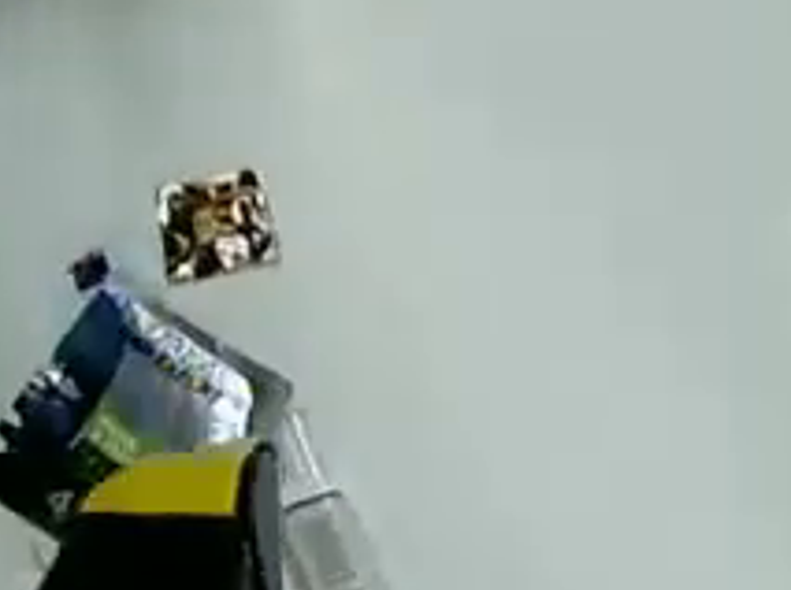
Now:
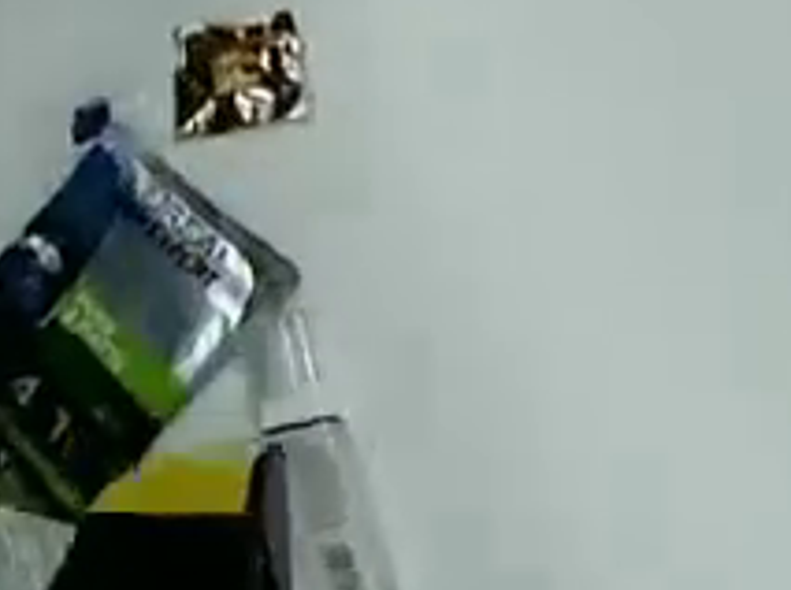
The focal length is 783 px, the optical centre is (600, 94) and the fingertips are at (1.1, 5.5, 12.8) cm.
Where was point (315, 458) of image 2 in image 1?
[323, 529]
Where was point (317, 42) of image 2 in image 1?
[276, 195]
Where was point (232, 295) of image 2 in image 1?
[235, 407]
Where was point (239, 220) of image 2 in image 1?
[234, 347]
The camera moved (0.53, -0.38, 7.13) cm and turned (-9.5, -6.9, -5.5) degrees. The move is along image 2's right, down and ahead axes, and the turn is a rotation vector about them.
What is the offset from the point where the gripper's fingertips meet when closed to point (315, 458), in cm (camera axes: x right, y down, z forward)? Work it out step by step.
Same point in image 1: (323, 529)
Lens distortion: too large to triangulate
Depth by eye ≈ 21.3 cm
Right of the camera ≈ -8.9 cm
Down from the camera ≈ 11.4 cm
From the fingertips = (right, down, depth) - fingertips = (-8.9, 11.4, 21.3) - (1.1, 5.5, 12.8) = (-10.0, 5.9, 8.5) cm
Is that point where the fingertips would close? no
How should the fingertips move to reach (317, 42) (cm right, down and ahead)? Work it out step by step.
Same point in image 1: (276, 195)
Lens distortion: too large to triangulate
Depth by eye ≈ 34.3 cm
Right of the camera ≈ -13.0 cm
Down from the camera ≈ -2.4 cm
From the fingertips = (right, down, depth) - fingertips = (-13.0, -2.4, 34.3) - (1.1, 5.5, 12.8) = (-14.1, -7.9, 21.5) cm
Is that point where the fingertips would close? no
